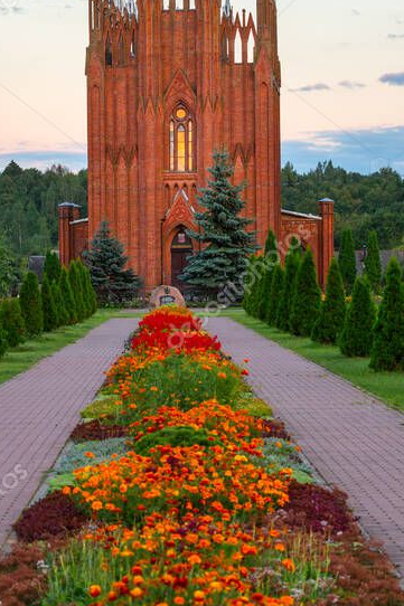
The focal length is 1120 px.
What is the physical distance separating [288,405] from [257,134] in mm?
44438

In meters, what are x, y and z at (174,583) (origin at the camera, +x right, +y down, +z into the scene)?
(-0.13, 1.34, 5.31)

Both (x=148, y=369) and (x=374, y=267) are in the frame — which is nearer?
(x=148, y=369)

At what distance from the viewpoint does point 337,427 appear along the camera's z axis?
14.9 meters

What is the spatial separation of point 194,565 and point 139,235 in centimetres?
5409

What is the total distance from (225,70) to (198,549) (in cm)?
5539

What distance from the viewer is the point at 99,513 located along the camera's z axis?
328 inches

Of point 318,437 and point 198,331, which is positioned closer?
point 318,437

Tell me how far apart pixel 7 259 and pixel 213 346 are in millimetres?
15726

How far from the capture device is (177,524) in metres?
7.25

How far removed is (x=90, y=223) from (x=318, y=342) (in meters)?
32.9

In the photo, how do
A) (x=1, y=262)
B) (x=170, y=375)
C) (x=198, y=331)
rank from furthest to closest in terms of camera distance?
(x=1, y=262), (x=198, y=331), (x=170, y=375)

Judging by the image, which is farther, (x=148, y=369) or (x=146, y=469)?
(x=148, y=369)

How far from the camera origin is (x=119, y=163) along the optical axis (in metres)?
60.4

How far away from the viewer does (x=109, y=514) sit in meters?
8.31

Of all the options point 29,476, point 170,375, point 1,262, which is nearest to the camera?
point 29,476

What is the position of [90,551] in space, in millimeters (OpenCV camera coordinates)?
(-730, 1624, 7237)

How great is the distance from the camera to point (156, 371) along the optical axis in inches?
552

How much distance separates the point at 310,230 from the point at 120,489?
55.4m

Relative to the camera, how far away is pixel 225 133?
60534 mm

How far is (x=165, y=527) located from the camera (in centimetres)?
682

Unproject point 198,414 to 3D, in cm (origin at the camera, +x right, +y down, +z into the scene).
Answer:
(-3, 107, 1071)

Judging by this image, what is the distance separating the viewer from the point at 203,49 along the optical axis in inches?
2343
